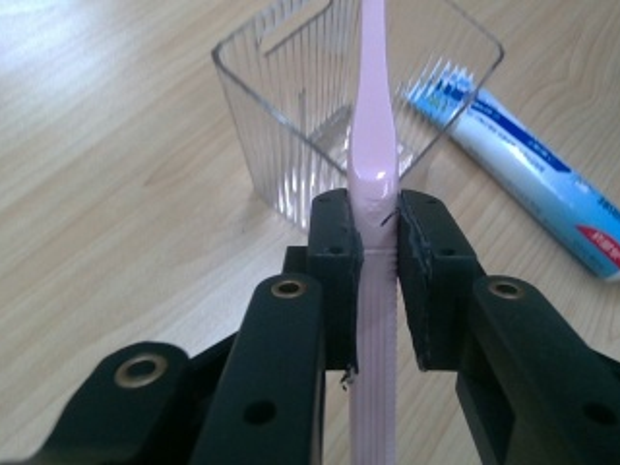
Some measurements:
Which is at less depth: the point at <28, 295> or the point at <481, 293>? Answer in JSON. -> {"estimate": "point at <481, 293>"}
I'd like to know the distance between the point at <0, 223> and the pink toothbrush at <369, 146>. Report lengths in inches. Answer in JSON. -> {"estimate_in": 10.1}
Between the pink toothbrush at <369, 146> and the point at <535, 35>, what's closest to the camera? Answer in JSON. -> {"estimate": "pink toothbrush at <369, 146>"}
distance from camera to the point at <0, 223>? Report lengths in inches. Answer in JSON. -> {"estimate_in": 10.4}
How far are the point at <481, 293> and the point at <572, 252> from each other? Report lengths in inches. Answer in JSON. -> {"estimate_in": 9.6}
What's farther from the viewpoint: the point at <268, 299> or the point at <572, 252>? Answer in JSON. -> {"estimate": "point at <572, 252>"}
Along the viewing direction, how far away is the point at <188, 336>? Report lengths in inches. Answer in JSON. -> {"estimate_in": 9.6}
